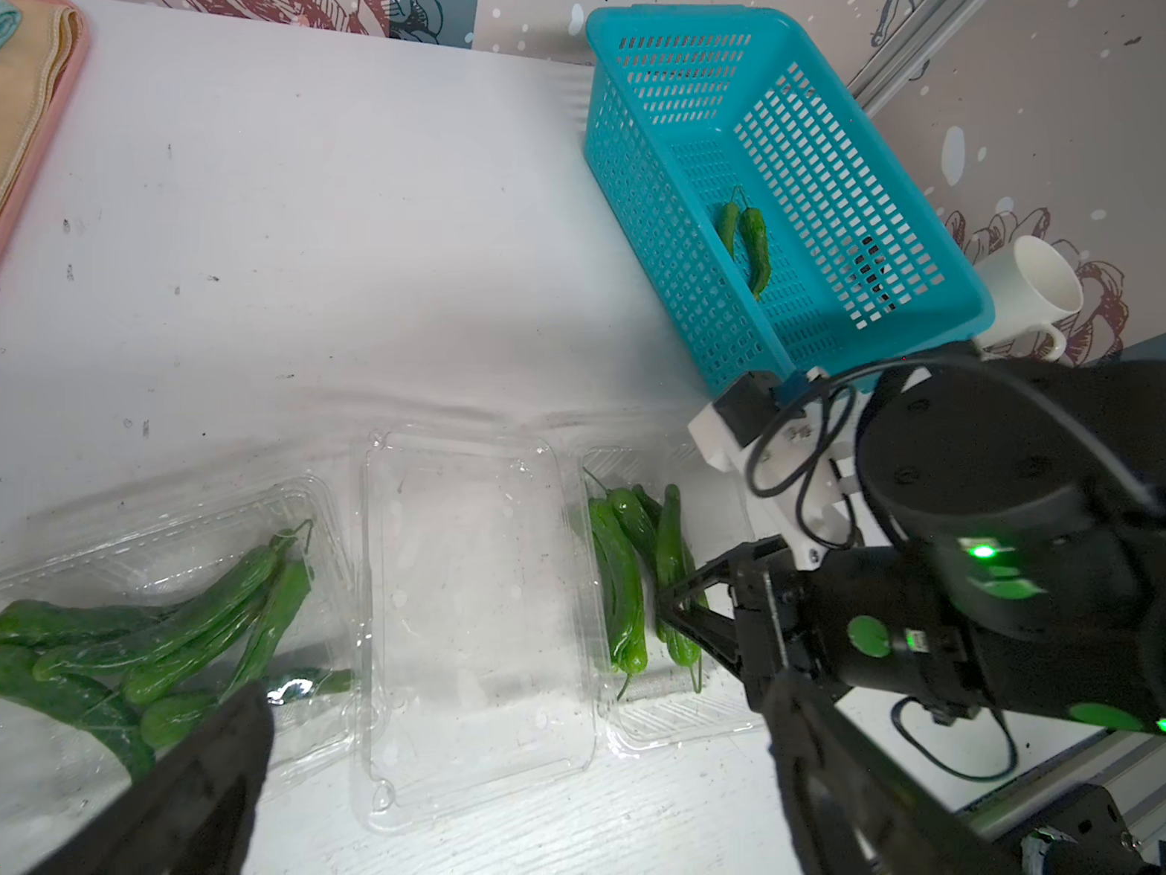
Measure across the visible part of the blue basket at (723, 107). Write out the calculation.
Real span ≈ 25.1 cm
Edges: (637, 255), (871, 125)
Apparent span = sqrt((871 - 637)^2 + (255 - 125)^2) = 268 px
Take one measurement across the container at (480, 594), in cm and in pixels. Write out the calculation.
Real span ≈ 15.5 cm
Edges: (366, 628), (601, 631)
Apparent span = sqrt((601 - 366)^2 + (631 - 628)^2) = 235 px
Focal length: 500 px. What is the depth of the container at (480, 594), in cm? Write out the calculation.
Distance = focal length * real span / apparent span = 500 * 15.5 / 235 = 33.0 cm
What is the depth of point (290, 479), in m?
0.321
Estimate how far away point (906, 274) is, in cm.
45.9
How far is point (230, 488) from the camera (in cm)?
31.0
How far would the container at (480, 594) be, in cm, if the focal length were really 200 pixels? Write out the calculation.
Distance = focal length * real span / apparent span = 200 * 15.5 / 235 = 13.2 cm
